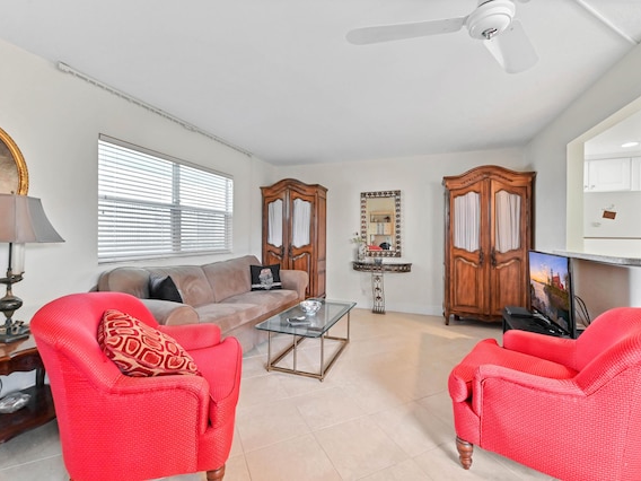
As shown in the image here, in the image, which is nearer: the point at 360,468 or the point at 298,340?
the point at 360,468

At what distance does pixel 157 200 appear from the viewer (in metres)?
3.09

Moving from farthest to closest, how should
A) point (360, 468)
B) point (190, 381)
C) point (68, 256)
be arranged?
point (68, 256), point (360, 468), point (190, 381)

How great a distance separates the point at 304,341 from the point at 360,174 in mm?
2816

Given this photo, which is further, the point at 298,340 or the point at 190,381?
the point at 298,340

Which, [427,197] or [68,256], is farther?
[427,197]

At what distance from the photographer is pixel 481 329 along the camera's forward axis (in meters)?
3.71

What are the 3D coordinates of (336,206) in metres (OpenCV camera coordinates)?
(0.28, -0.58, 4.90)

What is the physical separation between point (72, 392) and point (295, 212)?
361 cm

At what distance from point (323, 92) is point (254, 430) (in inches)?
101

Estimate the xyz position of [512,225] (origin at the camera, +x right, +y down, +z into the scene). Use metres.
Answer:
(2.38, -0.19, 3.58)

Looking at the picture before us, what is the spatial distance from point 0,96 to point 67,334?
1909 mm

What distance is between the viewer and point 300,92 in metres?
2.52

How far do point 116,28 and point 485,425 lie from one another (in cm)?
298

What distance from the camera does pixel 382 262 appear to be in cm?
442

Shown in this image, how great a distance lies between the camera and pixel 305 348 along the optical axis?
9.92ft

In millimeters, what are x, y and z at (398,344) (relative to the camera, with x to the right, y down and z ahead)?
(851, 1131, 3144)

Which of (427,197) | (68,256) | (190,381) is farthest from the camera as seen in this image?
(427,197)

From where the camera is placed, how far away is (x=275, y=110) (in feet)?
9.55

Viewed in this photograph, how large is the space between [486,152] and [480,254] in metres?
1.55

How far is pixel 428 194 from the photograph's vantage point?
4418 mm

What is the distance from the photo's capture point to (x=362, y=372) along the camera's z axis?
2501mm

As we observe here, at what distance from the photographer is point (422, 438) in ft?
5.47
